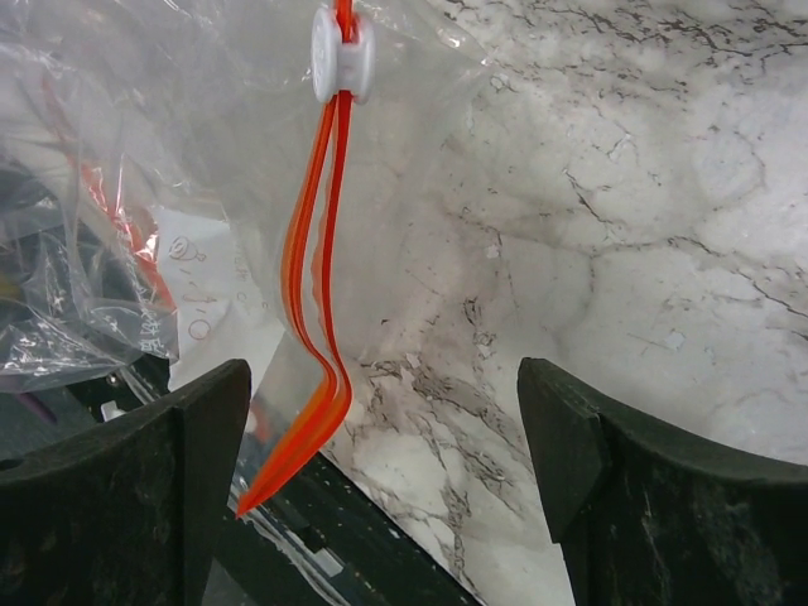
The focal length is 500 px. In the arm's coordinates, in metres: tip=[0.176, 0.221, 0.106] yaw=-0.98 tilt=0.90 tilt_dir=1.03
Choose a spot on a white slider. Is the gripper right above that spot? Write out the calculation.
White slider: at (344, 57)
Going straight down, the gripper lands at: (483, 327)
Error right in the picture ≈ 0.023 m (measured parallel to the ground, though from here the point appears left of the landing spot)
Error up in the picture ≈ 0.067 m
Picture right, in the arm's axes = (cos(yaw), sin(yaw)) = (cos(-0.98), sin(-0.98)) = (0.557, -0.830)
Picture up, in the arm's axes = (-sin(yaw), cos(yaw)) = (0.830, 0.557)
Move = error right · picture right + error up · picture up = 0.023 · (0.557, -0.830) + 0.067 · (0.830, 0.557) = (0.068, 0.018) m
Goal = tip + move = (0.176, 0.221) + (0.068, 0.018) = (0.244, 0.239) m
Length of the move = √(0.068² + 0.018²) = 0.070 m
Lined up (within 0.02 m)? 0.070 ≥ 0.02, so no
